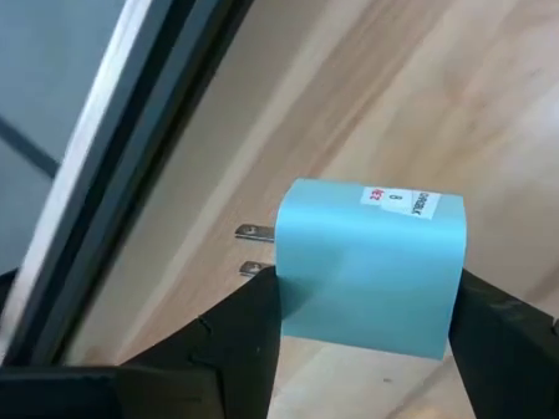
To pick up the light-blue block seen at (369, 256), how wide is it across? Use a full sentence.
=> The true width of the light-blue block seen at (369, 256) is 4 centimeters.
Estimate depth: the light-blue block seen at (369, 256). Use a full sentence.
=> The light-blue block seen at (369, 256) has a depth from the camera of 9 centimeters.
